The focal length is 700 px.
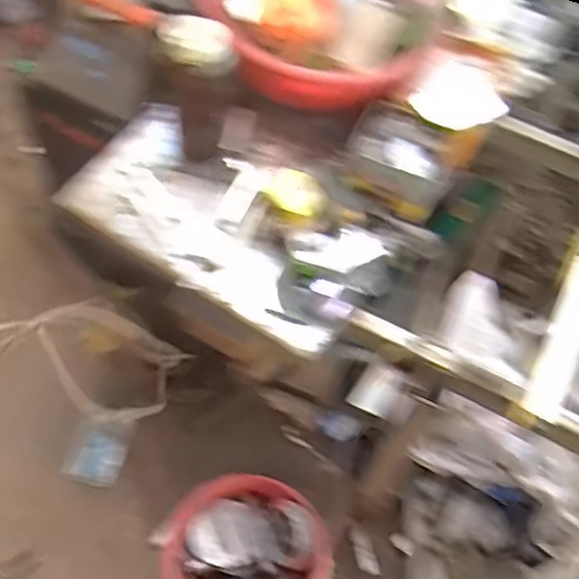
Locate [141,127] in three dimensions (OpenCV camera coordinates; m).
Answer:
(-0.223, -0.243, 1.048)

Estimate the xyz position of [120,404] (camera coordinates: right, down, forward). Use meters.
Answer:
(-0.321, 0.218, 1.310)

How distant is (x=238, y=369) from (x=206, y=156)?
0.508m

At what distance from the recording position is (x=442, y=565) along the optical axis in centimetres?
129.1

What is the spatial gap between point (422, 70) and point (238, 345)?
62.7cm

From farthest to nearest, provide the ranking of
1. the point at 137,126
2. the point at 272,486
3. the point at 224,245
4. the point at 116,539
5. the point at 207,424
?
the point at 207,424 > the point at 116,539 > the point at 272,486 > the point at 137,126 > the point at 224,245

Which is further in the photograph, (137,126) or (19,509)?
(19,509)

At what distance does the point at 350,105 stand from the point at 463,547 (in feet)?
2.748

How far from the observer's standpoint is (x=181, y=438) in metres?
1.435

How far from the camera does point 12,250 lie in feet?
5.688

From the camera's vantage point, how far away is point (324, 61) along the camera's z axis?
983mm

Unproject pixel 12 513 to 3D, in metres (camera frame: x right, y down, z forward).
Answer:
(-0.511, 0.413, 1.267)

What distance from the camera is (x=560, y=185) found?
1541mm

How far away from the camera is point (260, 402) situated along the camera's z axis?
144.1 centimetres

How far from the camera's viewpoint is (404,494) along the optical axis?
131.9 centimetres

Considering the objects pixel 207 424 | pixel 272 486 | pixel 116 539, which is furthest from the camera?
pixel 207 424

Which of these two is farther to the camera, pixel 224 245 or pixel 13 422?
pixel 13 422

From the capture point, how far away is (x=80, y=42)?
3.816 ft

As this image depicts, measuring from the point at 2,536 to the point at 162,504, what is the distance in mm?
316

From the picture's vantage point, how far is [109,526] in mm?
1312

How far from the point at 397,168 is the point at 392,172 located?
2.0cm

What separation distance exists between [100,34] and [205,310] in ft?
1.738

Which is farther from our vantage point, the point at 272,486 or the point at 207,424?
the point at 207,424
